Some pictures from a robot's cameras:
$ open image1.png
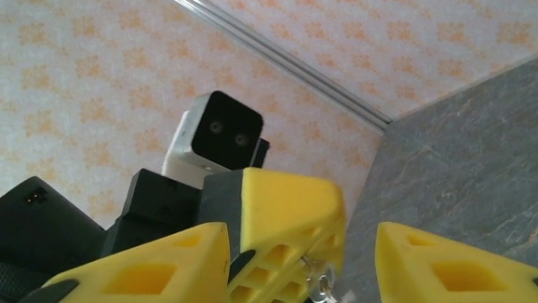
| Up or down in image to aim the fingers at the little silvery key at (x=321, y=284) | down |
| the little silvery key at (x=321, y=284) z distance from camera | 148 mm |
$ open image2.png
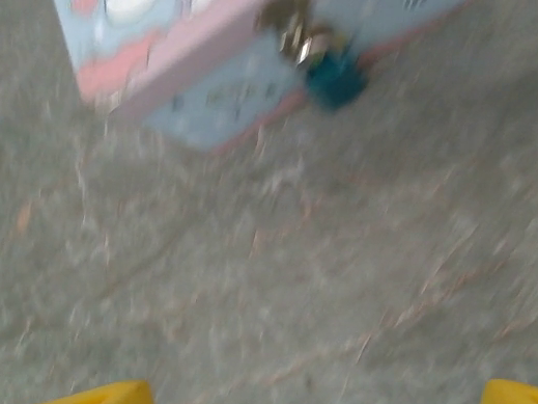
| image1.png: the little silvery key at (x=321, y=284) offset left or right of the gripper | 8 mm to the right |
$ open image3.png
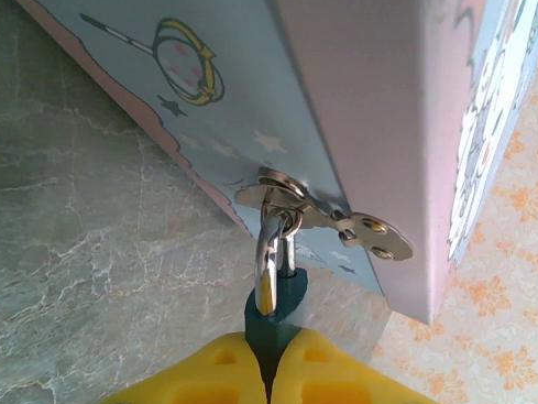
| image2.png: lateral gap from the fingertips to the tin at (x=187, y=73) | 50 mm to the left |
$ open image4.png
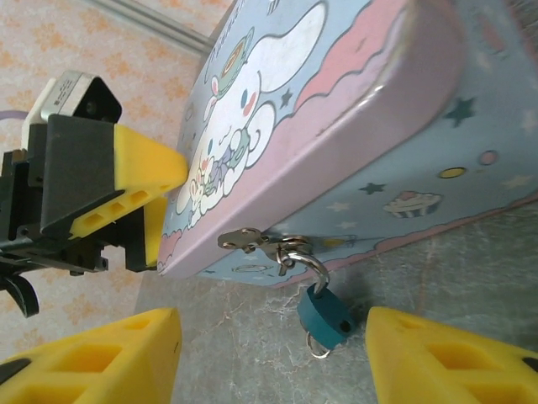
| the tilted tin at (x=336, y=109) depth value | 68 mm |
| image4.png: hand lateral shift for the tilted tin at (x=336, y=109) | 13 mm to the right |
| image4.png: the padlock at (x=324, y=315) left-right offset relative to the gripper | 21 mm to the right |
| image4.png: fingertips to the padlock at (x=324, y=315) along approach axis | 31 mm |
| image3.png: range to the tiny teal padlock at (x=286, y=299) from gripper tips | 17 mm |
